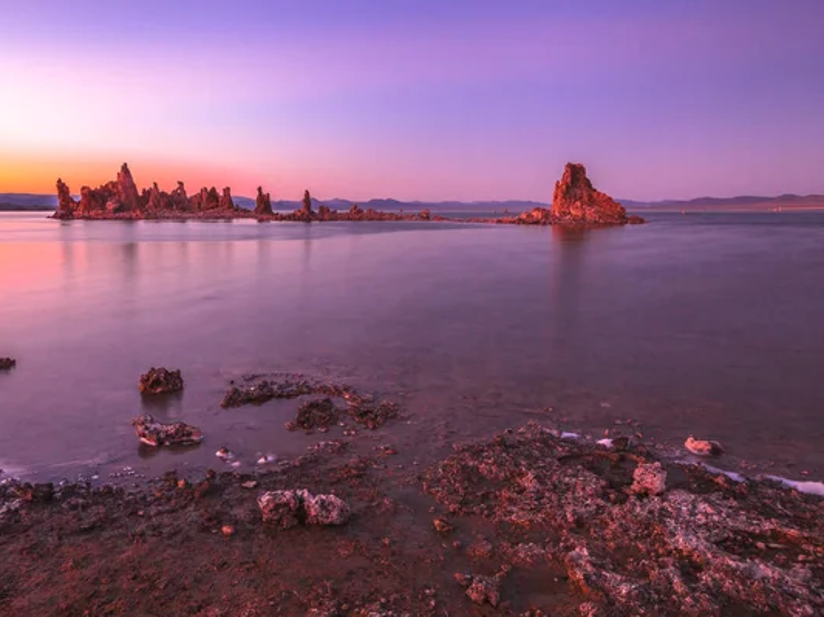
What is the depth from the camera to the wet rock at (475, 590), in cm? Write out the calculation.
Opposite edges: (455, 579), (499, 585)
Physical size across the line of sight ≈ 32.4 cm
Size in the image = √((499 - 455)² + (585 - 579)²) = 44 px
Focal length ≈ 510 px
Depth = focal length · physical size / size in the image = 510 · 32.4 / 44 = 375.5 cm
